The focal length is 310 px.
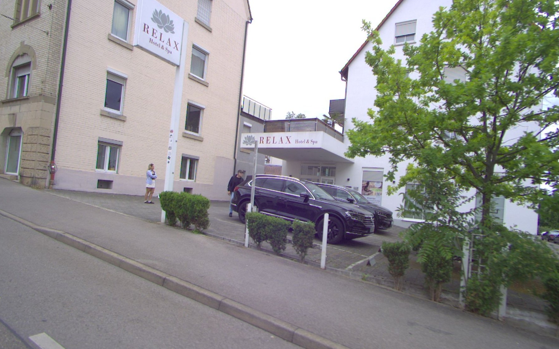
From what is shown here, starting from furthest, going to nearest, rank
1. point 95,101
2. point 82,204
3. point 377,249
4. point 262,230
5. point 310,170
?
point 310,170
point 95,101
point 82,204
point 377,249
point 262,230

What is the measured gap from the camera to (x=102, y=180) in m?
14.2

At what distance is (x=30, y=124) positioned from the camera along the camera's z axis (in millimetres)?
12148

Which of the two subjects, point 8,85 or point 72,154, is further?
point 8,85

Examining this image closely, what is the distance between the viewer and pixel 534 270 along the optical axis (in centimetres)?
365

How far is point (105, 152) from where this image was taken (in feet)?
46.1

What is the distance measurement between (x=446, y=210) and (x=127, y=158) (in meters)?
14.2

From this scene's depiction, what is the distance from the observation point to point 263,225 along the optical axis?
6.26 meters

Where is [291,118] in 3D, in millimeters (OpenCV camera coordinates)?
(740, -3312, 19310)

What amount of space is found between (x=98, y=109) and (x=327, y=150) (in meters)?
10.4

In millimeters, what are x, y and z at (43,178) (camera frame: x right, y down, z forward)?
(-8935, 153, 11888)

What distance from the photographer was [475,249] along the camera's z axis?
4.65 m

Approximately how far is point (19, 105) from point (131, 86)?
169 inches

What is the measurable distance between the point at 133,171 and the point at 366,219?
1152cm

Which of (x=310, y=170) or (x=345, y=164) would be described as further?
(x=310, y=170)

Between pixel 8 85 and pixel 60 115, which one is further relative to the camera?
pixel 8 85

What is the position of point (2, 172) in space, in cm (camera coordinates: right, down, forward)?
(-1207, -7, 1375)

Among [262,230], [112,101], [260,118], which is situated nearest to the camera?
[262,230]

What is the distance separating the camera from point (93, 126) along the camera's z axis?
13427mm

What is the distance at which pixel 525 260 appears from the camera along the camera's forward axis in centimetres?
373

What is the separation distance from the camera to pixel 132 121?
1490cm

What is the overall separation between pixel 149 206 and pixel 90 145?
173 inches

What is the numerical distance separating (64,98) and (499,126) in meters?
14.5
